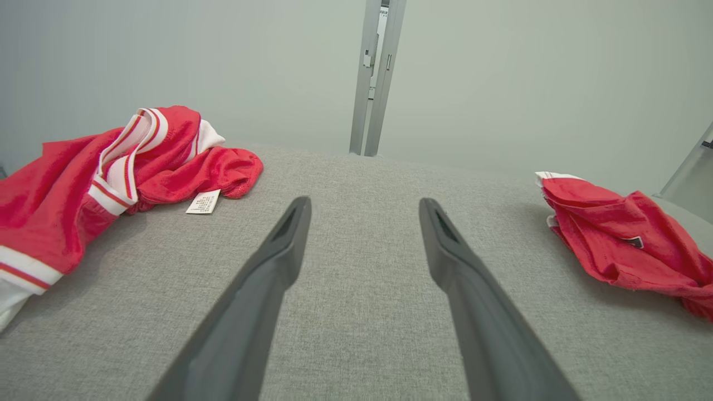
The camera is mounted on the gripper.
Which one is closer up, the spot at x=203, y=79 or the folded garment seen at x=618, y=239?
folded garment seen at x=618, y=239
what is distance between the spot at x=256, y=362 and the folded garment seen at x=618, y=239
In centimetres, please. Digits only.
34.2
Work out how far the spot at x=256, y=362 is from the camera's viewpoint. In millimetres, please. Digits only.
62
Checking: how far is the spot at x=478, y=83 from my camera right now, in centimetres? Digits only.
66.5
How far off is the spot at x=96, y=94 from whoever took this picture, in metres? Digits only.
0.675
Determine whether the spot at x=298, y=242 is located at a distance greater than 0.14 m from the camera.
no
